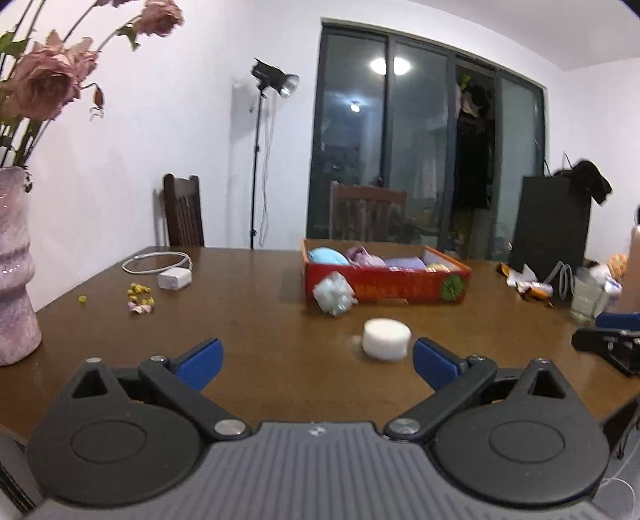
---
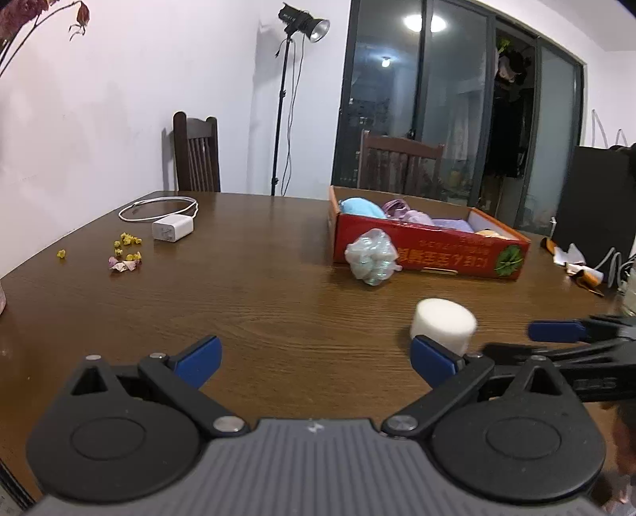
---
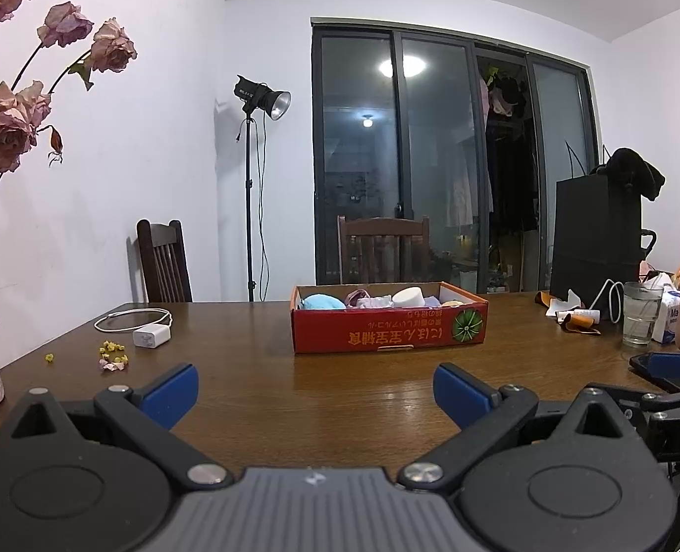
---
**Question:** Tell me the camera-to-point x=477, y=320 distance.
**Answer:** The estimated depth of point x=477, y=320 from the camera is 0.585 m.

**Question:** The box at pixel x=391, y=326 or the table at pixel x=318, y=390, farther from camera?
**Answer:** In terms of distance to the camera, between the box at pixel x=391, y=326 and the table at pixel x=318, y=390 the larger belongs to the box.

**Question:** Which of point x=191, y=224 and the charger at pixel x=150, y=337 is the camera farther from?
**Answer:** As for point x=191, y=224 and the charger at pixel x=150, y=337, the farther away is point x=191, y=224.

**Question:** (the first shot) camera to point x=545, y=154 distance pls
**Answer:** The depth of point x=545, y=154 is 2.193 m.

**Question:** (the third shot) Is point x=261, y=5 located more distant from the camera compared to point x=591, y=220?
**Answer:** Yes.

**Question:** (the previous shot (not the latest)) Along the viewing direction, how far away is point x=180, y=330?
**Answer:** Point x=180, y=330 lies at roughly 0.243 m from the camera.

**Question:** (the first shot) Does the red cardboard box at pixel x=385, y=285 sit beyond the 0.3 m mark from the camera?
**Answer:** Yes.

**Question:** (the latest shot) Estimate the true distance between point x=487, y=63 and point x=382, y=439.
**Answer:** Straight-line distance, point x=487, y=63 to point x=382, y=439: 2.956 m.

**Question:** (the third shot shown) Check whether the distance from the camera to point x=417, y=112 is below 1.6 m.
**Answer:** No.

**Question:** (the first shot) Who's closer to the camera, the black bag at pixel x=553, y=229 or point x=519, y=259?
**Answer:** Of the black bag at pixel x=553, y=229 and point x=519, y=259, the camera is closer to the black bag at pixel x=553, y=229.

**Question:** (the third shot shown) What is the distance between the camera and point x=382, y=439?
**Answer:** The distance between the lens and point x=382, y=439 is 0.329 m.

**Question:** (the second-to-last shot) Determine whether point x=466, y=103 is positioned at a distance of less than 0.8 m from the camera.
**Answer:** No.

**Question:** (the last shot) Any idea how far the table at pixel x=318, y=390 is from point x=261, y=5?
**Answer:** The straight-line distance between the table at pixel x=318, y=390 and point x=261, y=5 is 2.545 m.

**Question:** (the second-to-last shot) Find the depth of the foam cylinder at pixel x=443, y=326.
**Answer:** From the lens, the foam cylinder at pixel x=443, y=326 is about 0.236 m away.

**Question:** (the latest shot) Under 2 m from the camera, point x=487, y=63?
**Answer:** No.

